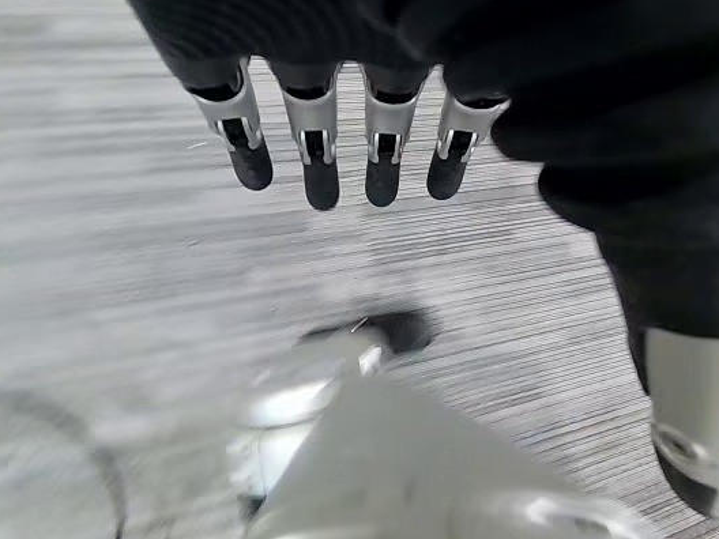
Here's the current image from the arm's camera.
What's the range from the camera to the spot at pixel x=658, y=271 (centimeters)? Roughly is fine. 9 centimeters.
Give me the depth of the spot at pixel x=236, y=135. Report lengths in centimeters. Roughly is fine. 14 centimeters.
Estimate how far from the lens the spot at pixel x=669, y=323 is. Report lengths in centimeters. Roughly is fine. 9 centimeters.
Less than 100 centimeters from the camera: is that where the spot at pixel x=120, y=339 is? Yes.
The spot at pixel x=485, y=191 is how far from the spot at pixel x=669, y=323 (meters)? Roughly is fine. 0.62 meters.
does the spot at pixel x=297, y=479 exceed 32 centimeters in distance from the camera No.
